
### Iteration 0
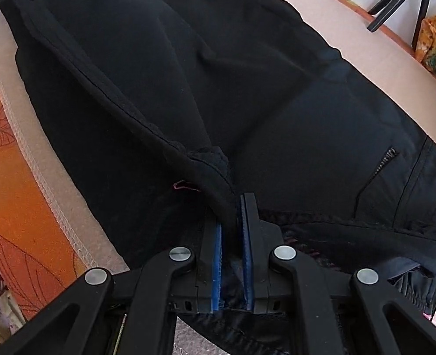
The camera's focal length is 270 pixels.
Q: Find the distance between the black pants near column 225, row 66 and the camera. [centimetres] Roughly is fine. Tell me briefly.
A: Roughly 19 cm.
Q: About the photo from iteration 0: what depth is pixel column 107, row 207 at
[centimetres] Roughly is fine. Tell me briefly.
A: Pixel column 107, row 207 sits about 13 cm away.
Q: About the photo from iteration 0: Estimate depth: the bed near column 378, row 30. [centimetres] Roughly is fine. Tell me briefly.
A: Roughly 36 cm from the viewpoint.

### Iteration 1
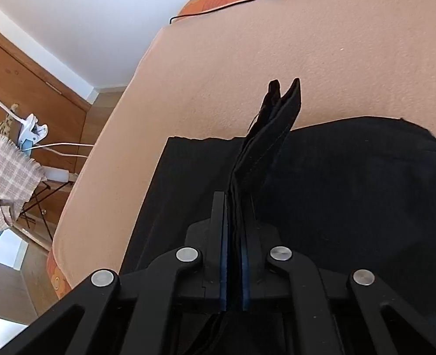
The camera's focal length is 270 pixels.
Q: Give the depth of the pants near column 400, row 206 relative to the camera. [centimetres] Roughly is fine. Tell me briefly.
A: Close to 14 cm.
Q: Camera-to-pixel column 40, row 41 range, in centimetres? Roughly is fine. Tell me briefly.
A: Roughly 108 cm.
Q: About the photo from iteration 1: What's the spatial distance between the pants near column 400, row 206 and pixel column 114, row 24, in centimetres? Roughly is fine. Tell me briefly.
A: About 89 cm.
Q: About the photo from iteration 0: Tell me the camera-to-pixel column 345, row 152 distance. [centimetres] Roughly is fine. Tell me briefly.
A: 16 cm, roughly.
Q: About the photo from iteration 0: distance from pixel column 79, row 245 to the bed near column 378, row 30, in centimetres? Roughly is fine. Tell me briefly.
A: Roughly 51 cm in a straight line.
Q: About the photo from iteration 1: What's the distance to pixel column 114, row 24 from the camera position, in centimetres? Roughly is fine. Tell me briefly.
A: Depth: 72 cm.
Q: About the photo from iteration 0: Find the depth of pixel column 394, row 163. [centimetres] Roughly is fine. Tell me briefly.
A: Roughly 17 cm from the viewpoint.
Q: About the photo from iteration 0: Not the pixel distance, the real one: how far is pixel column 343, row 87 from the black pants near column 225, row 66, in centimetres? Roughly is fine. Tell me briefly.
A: Best guess: 10 cm.
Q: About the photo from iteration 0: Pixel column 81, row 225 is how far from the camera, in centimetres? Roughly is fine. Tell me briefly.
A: The camera is 12 cm from pixel column 81, row 225.
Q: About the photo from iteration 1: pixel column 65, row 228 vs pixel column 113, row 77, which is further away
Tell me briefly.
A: It would be pixel column 113, row 77.
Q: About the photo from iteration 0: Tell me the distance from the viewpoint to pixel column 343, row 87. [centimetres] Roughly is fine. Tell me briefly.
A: It's roughly 20 cm from the lens.
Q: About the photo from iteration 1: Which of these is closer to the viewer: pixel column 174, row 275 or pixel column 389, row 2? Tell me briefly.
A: That's pixel column 174, row 275.
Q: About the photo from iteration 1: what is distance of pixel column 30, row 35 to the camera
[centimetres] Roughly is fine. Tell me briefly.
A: The depth is 105 cm.
